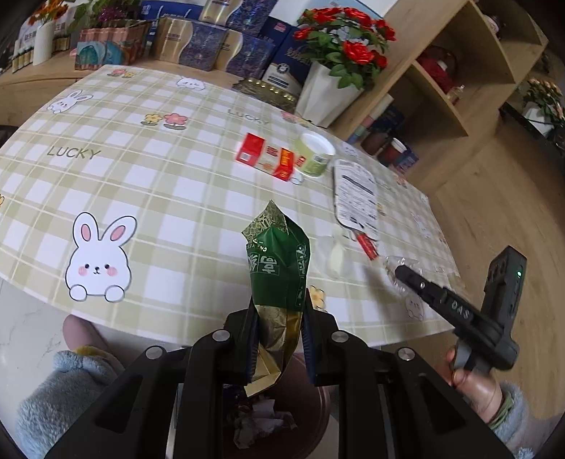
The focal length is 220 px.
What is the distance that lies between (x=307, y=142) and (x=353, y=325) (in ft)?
0.982

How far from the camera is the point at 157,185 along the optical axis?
0.230 metres

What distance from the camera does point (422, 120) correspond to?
2.638 feet

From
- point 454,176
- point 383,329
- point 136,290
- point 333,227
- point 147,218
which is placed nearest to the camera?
point 136,290

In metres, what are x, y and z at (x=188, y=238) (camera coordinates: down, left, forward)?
(0.009, 0.097, 0.216)

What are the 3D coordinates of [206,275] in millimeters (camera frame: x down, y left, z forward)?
(44, 74, 204)

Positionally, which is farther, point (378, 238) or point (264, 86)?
point (264, 86)

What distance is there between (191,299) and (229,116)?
35.8cm

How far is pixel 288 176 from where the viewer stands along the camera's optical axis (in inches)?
13.52

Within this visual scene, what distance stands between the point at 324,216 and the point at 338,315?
0.519 feet

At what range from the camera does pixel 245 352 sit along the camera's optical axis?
0.069 metres

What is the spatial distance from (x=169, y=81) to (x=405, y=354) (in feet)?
1.934

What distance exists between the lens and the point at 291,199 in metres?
0.331

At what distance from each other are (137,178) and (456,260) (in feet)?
3.212

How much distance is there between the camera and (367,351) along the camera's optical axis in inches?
2.51

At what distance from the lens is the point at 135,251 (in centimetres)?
17.9

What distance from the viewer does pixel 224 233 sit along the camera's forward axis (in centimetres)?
24.2

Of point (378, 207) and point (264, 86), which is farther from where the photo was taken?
point (264, 86)

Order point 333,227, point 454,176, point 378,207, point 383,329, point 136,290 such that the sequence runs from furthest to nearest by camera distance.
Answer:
point 454,176, point 378,207, point 333,227, point 383,329, point 136,290

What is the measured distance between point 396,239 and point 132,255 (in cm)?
46.8

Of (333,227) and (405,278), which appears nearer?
(405,278)

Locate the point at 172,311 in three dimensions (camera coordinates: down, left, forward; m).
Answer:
(0.071, 0.096, 0.168)

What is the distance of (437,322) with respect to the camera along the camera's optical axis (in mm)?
361
